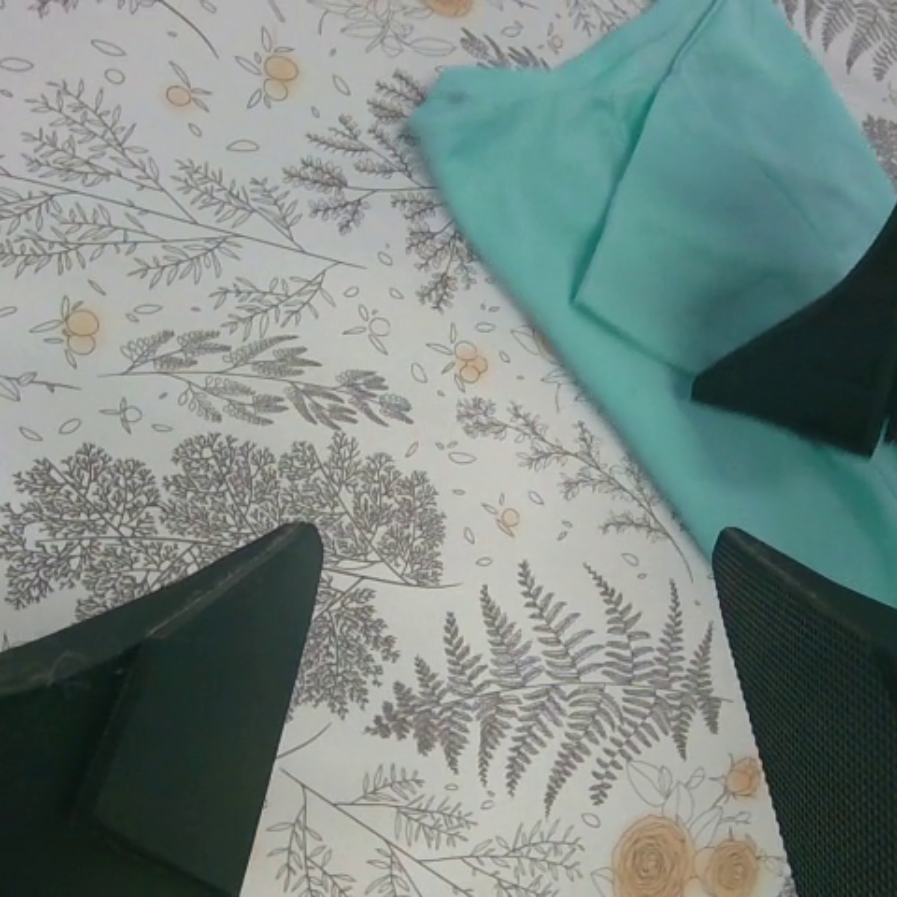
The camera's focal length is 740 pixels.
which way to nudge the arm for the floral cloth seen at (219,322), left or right Hmm, left.
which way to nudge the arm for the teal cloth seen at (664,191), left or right Hmm, right.
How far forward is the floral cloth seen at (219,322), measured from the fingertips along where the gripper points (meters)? Close to 0.132 m.
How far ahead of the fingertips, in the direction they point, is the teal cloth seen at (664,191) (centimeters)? Around 22.8 cm to go.
